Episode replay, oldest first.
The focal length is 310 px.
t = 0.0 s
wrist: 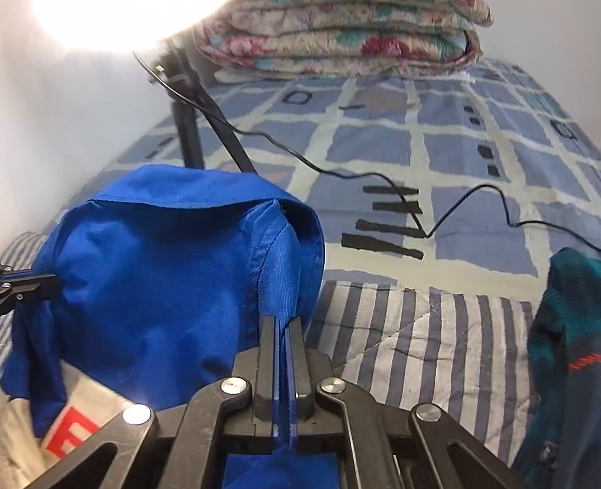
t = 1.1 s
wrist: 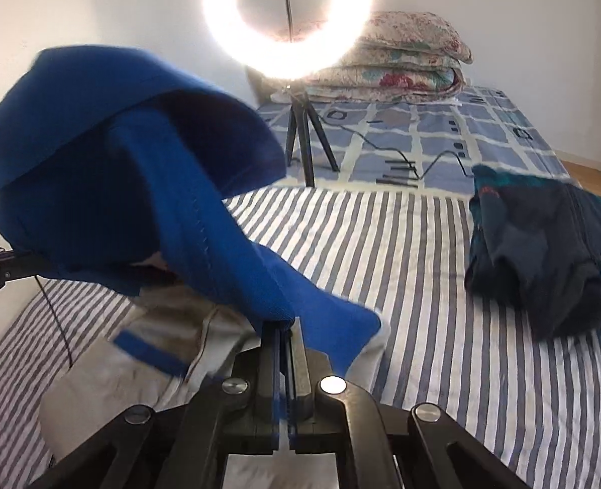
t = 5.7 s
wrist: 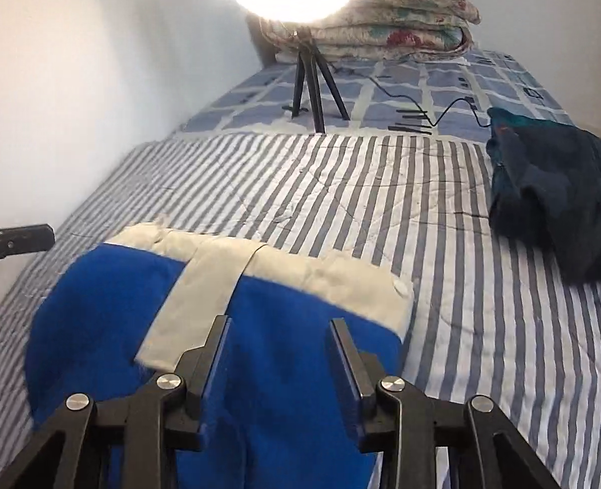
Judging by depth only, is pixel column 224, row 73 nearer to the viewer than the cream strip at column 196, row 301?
no
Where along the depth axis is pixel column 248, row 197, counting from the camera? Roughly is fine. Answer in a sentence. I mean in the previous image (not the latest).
The camera depth at pixel column 248, row 197 is 55 cm.
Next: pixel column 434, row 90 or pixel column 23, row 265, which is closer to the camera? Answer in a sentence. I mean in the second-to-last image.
Between pixel column 434, row 90 and pixel column 23, row 265, the lens is nearest to pixel column 23, row 265.
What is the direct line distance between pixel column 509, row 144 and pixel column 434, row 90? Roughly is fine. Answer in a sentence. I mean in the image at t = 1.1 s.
The Euclidean distance from pixel column 509, row 144 to pixel column 434, row 90 measures 35 cm.
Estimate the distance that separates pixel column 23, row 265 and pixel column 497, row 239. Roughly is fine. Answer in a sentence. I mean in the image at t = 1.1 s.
A straight line from pixel column 23, row 265 to pixel column 497, row 239 would be 46 cm long.
